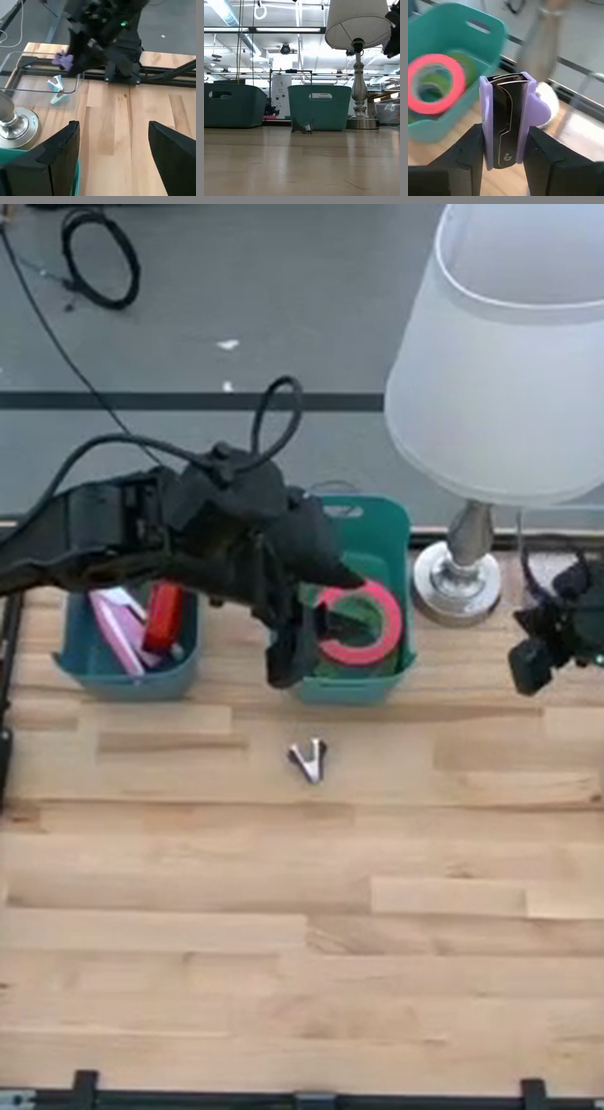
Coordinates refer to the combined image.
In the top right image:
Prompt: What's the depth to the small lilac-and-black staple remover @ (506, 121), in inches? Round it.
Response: 3 inches.

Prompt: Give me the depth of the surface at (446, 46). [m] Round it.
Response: 0.43 meters.

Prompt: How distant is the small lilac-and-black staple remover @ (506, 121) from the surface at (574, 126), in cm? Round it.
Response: 31 centimeters.

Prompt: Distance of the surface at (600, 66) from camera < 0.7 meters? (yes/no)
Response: No.

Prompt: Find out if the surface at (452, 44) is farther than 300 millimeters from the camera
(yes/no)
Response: Yes.

